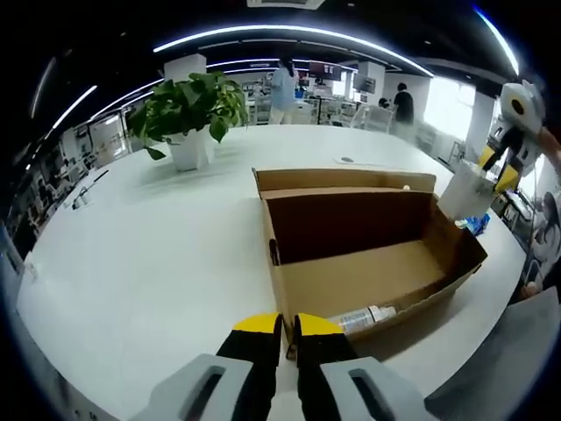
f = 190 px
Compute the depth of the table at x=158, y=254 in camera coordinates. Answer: about 9.8 inches
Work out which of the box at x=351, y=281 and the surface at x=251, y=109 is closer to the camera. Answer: the box at x=351, y=281
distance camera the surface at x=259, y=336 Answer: about 3.0 inches
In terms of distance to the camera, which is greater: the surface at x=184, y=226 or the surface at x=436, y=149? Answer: the surface at x=436, y=149
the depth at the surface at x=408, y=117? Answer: about 94.2 inches
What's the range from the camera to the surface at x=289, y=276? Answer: about 9.2 inches
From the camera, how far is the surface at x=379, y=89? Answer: about 154.8 inches
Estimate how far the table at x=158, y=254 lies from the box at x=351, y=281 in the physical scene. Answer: about 11.9 inches
